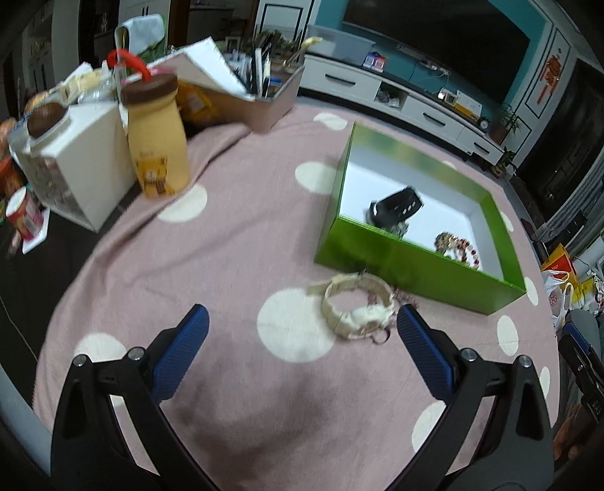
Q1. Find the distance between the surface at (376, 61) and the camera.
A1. about 1.335 metres

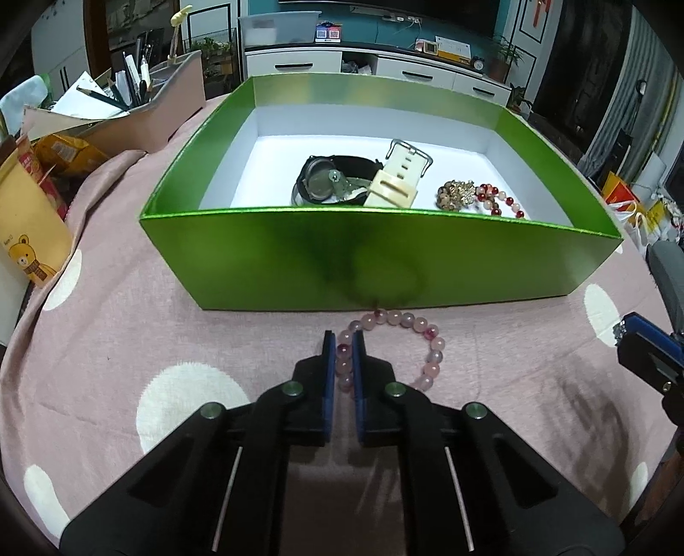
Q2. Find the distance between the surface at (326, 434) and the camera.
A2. about 0.067 metres

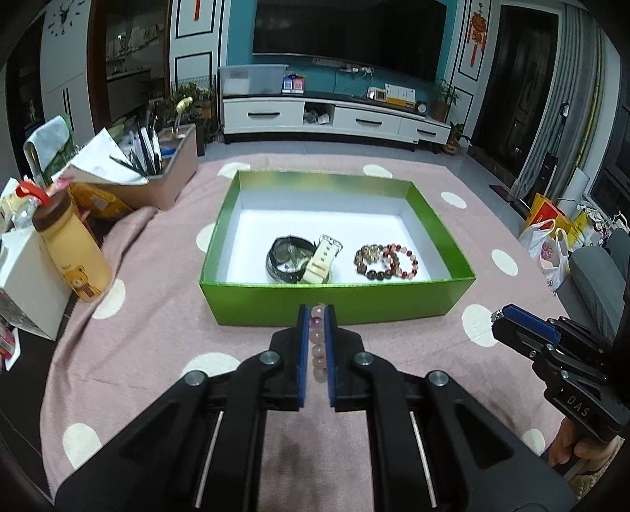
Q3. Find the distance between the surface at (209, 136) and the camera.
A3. about 1.619 metres

